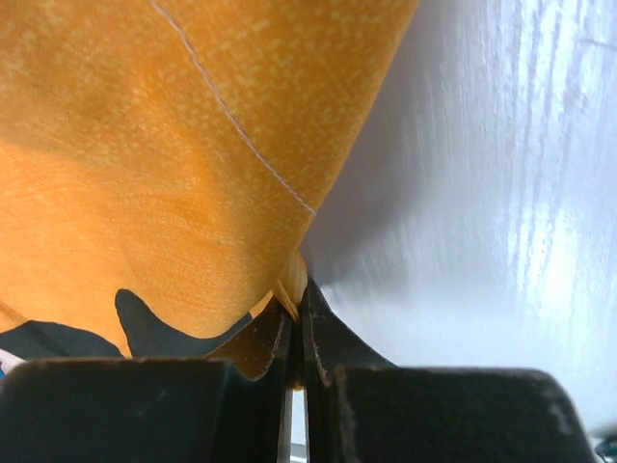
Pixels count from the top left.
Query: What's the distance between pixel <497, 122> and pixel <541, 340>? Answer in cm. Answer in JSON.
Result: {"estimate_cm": 9.1}
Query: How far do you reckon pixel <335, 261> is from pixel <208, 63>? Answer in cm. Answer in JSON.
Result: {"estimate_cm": 7.6}
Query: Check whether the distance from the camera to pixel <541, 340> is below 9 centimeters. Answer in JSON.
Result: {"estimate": false}
